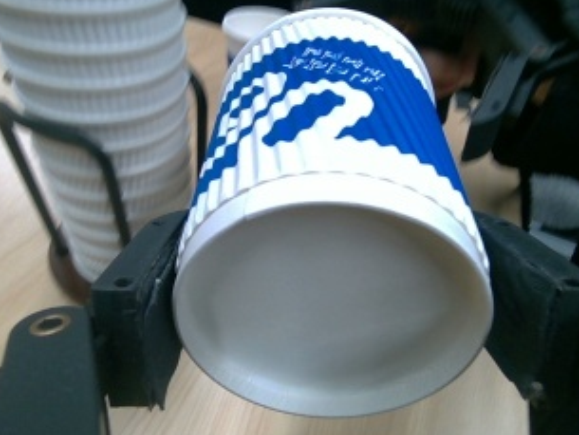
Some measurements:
- Does the spot at [428, 302] fall at a range of less than 20 cm from the camera?
- Yes.
- Estimate the camera's range to the spot at [538, 299].
- The spot at [538, 299] sits about 6.5 cm away.
- Check if the spot at [261, 418] is closer to camera than the spot at [289, 171].
- No.
- Does the spot at [25, 111] sit beyond the 7 cm mark from the camera?
- Yes.
- Say the depth of the spot at [426, 354].
- Its depth is about 7.7 cm.
- Depth reading at the spot at [73, 154]?
- That's 18.2 cm.
- Estimate the true distance between the spot at [426, 354] and the spot at [538, 299].
- Somewhere around 2.2 cm.
- Based on this photo, what's the distance between the spot at [289, 171] and the spot at [428, 302]?
- About 3.3 cm apart.
